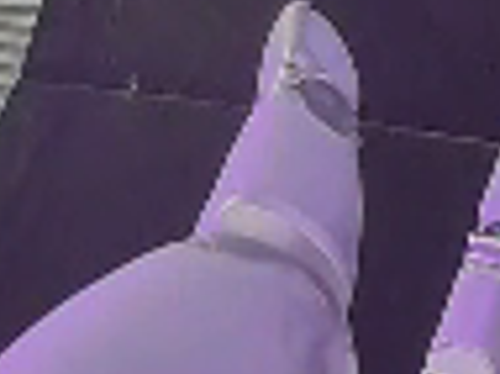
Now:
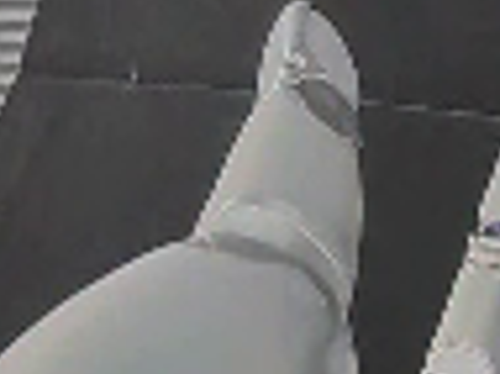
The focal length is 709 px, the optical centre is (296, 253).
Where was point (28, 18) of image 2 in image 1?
[30, 22]
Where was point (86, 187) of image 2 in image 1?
[85, 192]
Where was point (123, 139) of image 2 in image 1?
[123, 147]
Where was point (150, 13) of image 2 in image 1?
[152, 23]
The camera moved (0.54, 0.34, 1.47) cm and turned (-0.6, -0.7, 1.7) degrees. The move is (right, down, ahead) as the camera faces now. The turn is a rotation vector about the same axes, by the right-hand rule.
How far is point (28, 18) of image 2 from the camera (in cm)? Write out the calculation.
Same point in image 1: (30, 22)
Lens distortion: too large to triangulate
Depth by eye ~ 119.2 cm
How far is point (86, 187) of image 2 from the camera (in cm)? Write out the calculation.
Same point in image 1: (85, 192)
Lens distortion: too large to triangulate
Depth by eye ~ 96.5 cm
